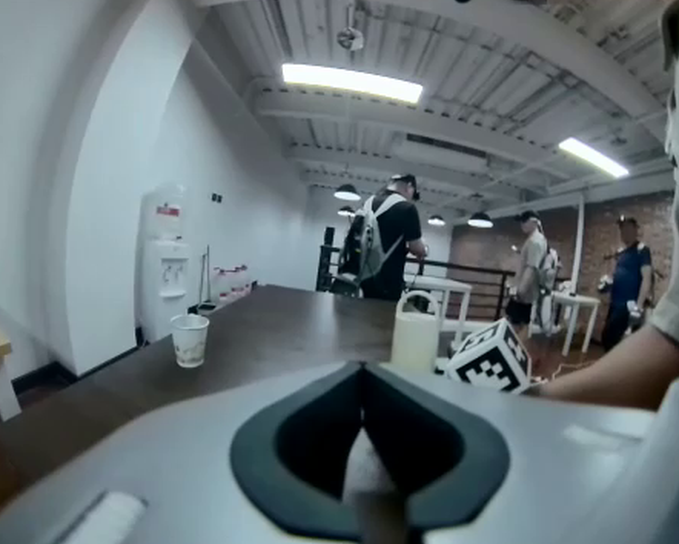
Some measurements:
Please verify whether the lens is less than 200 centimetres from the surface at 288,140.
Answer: No.
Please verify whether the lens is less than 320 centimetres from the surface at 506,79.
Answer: Yes.
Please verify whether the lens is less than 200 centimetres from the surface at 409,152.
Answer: No.
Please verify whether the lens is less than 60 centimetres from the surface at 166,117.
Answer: No.
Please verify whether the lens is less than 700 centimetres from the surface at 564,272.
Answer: Yes.
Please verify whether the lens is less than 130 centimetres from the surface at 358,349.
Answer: Yes.
